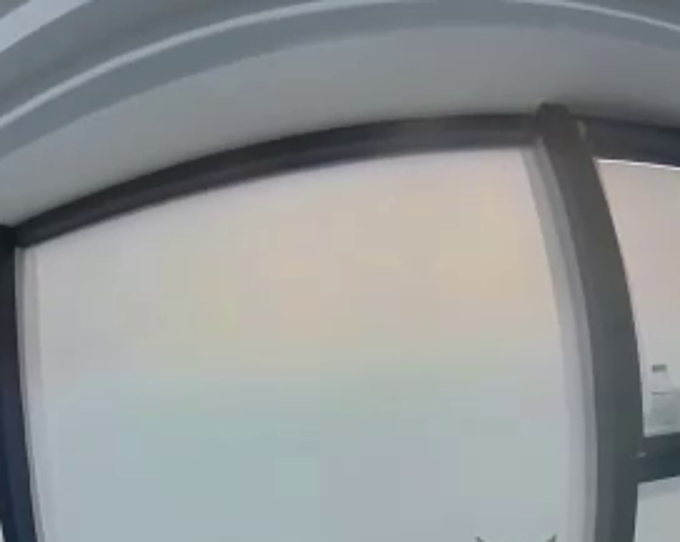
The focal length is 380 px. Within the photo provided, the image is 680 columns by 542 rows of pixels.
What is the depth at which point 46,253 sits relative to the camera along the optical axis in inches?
40.19

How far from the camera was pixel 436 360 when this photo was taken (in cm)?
88.4

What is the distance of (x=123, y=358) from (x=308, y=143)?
749 mm

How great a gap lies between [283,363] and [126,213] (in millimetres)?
651

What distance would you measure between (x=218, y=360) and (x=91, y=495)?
573 mm

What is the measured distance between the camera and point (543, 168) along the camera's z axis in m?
1.017

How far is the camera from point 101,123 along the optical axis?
0.770 metres

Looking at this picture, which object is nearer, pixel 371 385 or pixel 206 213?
pixel 371 385

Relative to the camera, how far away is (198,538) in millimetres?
745

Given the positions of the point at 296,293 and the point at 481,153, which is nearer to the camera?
the point at 296,293

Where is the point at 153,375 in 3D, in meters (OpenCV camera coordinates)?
(-0.485, 0.256, 0.883)

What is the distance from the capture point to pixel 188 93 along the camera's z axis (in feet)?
2.567

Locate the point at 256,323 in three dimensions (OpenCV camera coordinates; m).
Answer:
(-0.203, 0.123, 0.918)

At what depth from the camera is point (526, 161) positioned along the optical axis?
3.437 feet

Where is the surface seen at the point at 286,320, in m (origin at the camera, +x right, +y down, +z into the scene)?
(-0.128, 0.118, 0.918)

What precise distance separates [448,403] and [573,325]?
369mm

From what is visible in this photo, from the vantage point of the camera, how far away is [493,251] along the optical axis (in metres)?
0.967

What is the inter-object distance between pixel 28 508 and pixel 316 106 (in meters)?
1.388

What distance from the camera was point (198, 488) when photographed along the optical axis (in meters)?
0.789

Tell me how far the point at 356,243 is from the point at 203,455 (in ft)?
2.159

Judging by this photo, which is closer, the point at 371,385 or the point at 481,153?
the point at 371,385
